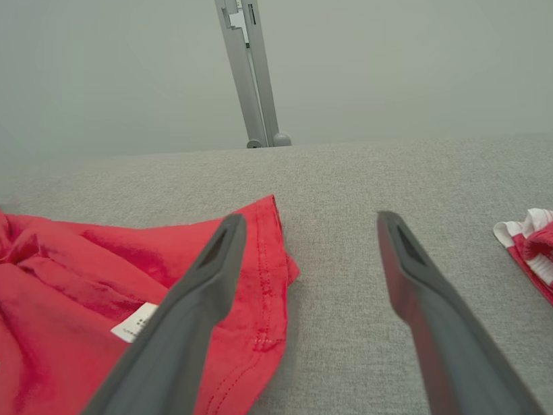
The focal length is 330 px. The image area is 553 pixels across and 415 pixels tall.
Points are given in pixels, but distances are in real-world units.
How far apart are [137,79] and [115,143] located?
0.187 meters

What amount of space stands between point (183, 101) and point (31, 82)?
0.361m

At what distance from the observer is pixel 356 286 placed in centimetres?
22.7

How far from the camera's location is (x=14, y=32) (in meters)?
0.699

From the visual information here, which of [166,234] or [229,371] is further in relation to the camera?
[166,234]

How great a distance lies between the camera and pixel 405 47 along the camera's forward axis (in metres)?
0.595

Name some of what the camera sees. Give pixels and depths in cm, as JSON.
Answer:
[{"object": "garment", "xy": [71, 291], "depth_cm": 23.1}, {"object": "grey metal post", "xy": [240, 57], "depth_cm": 65.7}]

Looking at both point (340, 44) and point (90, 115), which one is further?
point (90, 115)

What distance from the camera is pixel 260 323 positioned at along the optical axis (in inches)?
8.05

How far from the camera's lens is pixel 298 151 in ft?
1.357

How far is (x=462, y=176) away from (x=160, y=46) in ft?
2.035

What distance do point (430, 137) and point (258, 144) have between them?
15.04 inches

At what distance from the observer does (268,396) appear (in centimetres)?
18.3

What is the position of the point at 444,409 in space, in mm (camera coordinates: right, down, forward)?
(33, 40, 63)

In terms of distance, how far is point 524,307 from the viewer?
0.194 meters

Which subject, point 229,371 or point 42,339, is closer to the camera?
point 229,371

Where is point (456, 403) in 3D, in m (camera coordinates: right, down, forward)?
(0.033, 0.036, 0.060)

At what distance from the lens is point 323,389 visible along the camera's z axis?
18.1 centimetres
